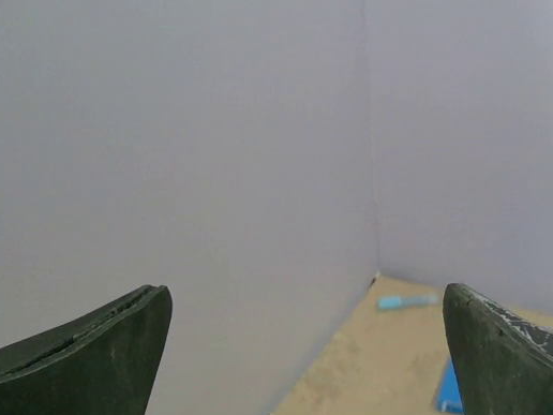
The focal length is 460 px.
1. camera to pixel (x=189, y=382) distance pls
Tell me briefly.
The range from the camera to pixel (x=189, y=382) is 56.3 centimeters.
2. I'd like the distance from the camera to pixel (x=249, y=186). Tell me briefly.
Pixel (x=249, y=186) is at a depth of 60.6 centimeters.
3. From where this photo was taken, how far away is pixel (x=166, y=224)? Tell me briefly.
In camera coordinates, pixel (x=166, y=224) has a depth of 50.5 centimeters.
